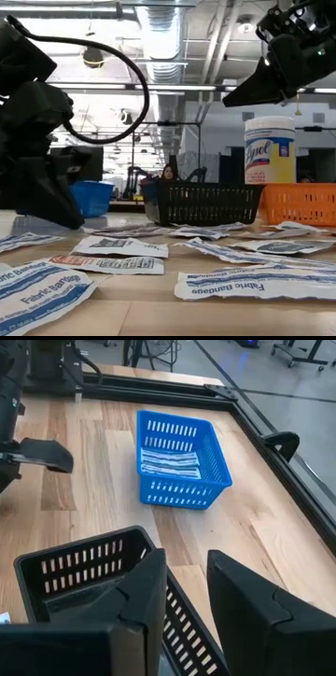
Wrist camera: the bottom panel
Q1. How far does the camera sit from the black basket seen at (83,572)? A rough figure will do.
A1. approximately 271 mm

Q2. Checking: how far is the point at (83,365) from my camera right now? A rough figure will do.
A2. approximately 630 mm

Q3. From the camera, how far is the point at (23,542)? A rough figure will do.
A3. approximately 304 mm

